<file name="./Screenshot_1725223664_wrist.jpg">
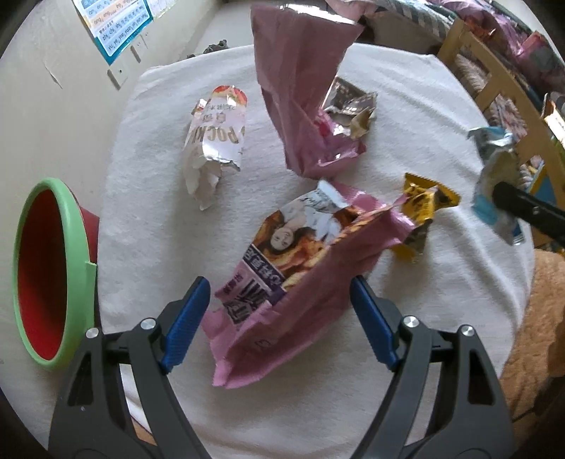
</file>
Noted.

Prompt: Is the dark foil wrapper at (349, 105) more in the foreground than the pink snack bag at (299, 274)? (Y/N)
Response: N.

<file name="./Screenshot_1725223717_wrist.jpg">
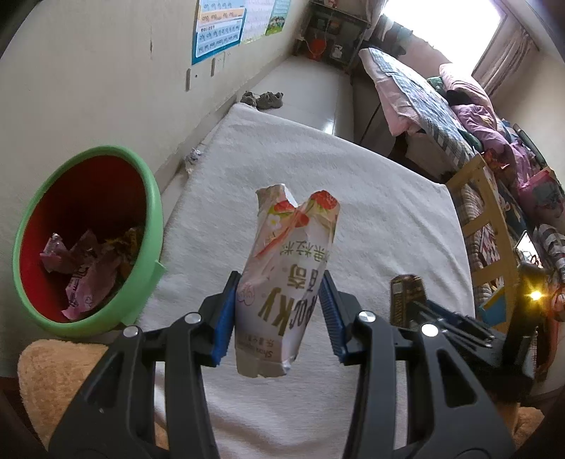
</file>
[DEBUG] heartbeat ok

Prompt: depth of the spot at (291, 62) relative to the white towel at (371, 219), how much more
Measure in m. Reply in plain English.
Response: The spot at (291, 62) is 1.379 meters farther back.

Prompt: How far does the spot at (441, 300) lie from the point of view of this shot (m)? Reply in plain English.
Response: The depth is 0.262 meters.

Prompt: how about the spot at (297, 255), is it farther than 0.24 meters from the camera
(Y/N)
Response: N.

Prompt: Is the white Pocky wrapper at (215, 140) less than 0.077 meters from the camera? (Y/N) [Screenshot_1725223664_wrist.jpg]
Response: N.

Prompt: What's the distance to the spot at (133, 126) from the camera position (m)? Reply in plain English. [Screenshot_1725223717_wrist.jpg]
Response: It's about 0.431 meters away.

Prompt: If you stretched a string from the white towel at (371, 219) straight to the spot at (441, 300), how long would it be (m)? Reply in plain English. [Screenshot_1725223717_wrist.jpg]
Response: About 0.182 meters, straight-line.

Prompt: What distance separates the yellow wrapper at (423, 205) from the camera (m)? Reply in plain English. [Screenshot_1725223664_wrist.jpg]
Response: 0.127 meters from the camera.

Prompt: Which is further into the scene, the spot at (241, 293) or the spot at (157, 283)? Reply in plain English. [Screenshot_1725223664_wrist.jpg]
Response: Probably the spot at (157, 283).

